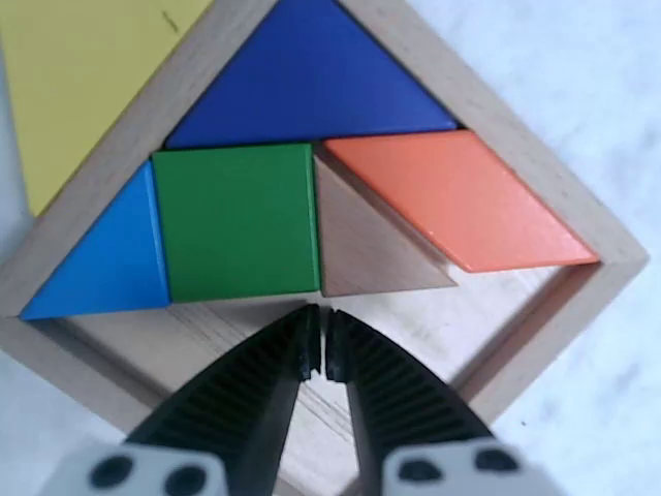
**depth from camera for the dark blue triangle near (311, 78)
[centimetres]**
10.5 centimetres.

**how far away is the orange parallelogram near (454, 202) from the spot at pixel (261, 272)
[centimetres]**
5.0 centimetres.

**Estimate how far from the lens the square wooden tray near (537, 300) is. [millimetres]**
130 millimetres.

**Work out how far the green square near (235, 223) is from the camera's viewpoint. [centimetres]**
10.9 centimetres.

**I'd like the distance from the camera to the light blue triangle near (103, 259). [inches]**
4.3 inches.

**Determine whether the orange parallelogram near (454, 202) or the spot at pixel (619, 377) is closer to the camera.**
The orange parallelogram near (454, 202).

